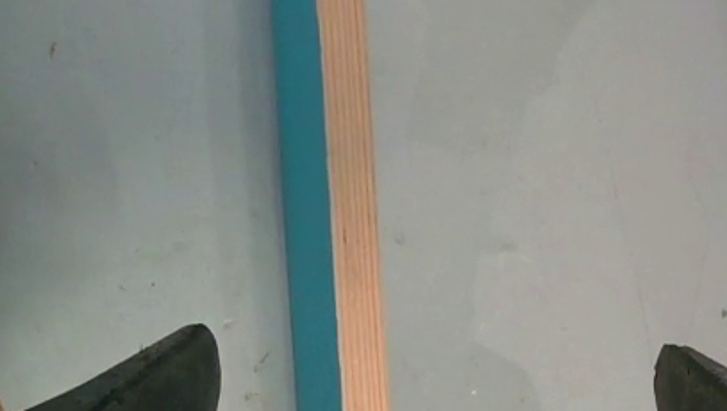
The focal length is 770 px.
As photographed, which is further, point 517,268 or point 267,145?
point 517,268

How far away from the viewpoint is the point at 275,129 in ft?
0.662

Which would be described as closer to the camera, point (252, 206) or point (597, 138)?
point (252, 206)

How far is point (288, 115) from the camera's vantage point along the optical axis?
0.199 metres

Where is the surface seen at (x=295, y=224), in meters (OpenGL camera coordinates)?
(-0.017, -0.005, -0.197)

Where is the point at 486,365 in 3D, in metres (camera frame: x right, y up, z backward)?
(0.040, -0.052, -0.245)

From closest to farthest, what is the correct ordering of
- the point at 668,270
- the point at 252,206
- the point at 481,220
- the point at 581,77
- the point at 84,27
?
the point at 84,27, the point at 252,206, the point at 481,220, the point at 581,77, the point at 668,270

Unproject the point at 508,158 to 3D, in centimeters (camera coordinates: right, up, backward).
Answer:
(4.9, 1.6, -25.5)

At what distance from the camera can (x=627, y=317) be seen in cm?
29.4

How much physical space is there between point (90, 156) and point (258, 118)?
43 millimetres

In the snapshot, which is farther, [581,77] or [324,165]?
[581,77]

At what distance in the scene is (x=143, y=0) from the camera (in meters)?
0.183

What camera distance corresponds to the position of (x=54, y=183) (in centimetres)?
16.8

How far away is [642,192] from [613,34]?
0.063m

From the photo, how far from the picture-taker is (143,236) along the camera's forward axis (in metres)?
0.179

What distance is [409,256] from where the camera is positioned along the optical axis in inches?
8.95

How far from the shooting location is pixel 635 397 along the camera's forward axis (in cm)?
29.5

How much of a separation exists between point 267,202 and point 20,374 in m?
0.069

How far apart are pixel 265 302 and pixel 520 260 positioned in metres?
0.099

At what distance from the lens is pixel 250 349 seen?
0.633ft

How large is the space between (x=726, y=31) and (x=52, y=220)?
1.030 ft

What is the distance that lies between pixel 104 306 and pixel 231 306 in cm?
3.0

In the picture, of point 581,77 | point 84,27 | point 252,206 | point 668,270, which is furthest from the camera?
point 668,270
